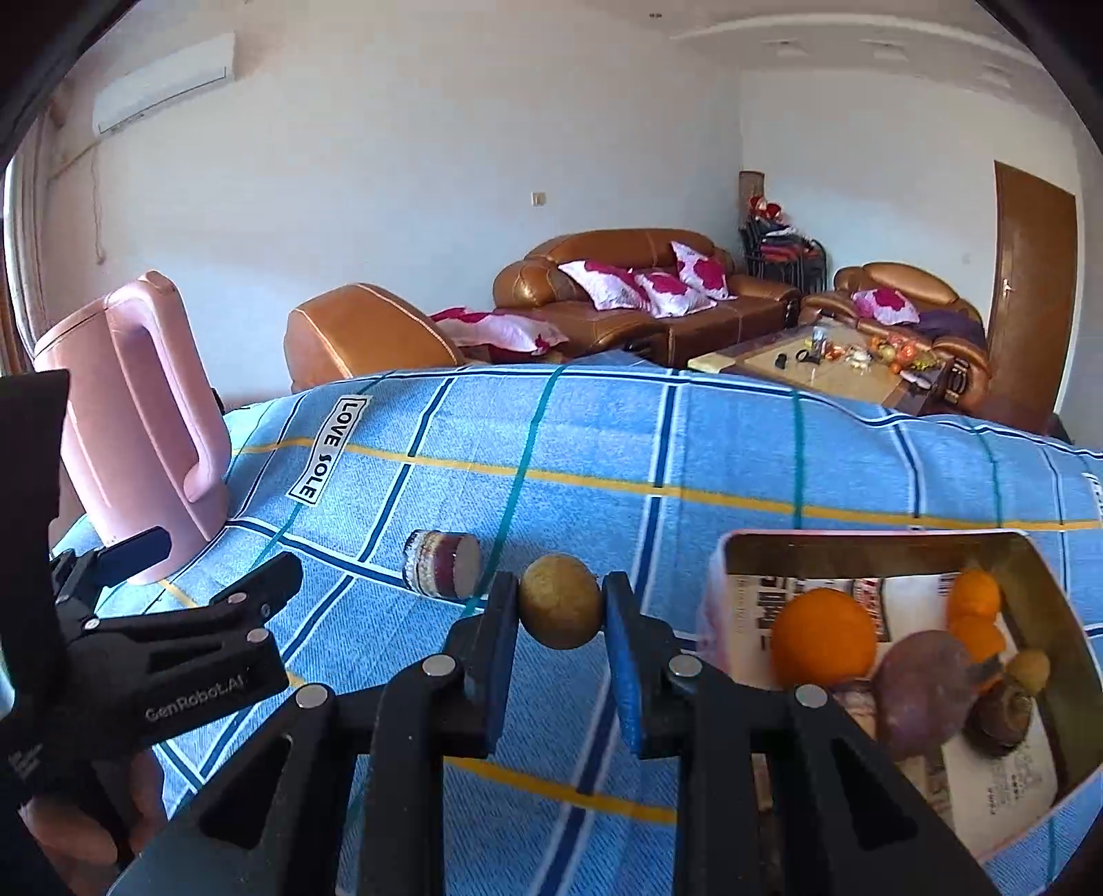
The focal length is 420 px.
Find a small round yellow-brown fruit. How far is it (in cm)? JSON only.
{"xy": [560, 611], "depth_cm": 10.6}
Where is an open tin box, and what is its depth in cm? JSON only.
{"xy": [876, 545], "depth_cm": 15.2}
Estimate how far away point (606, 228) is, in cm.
257.8
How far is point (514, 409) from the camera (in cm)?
26.8
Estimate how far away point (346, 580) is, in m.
0.21
